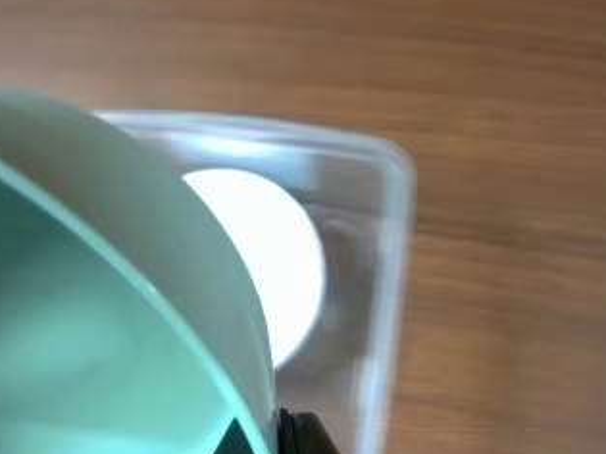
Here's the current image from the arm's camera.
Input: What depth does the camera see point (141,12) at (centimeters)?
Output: 45.0 cm.
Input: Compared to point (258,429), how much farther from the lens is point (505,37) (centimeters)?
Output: 33.3 cm.
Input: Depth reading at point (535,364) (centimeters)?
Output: 36.4 cm.
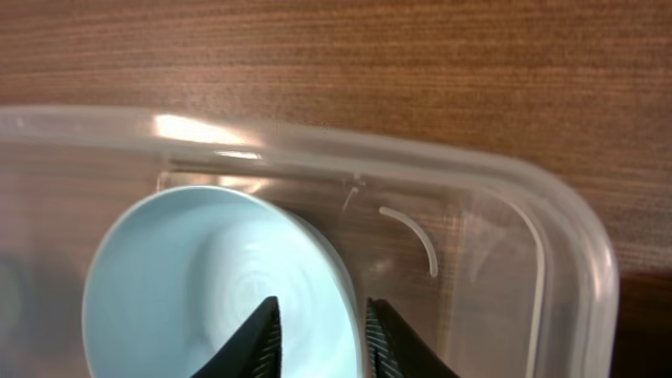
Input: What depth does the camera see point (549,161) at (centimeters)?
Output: 14.3 cm.
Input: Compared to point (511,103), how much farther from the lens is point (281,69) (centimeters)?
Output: 2.6 cm.
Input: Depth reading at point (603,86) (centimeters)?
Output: 13.7 cm.
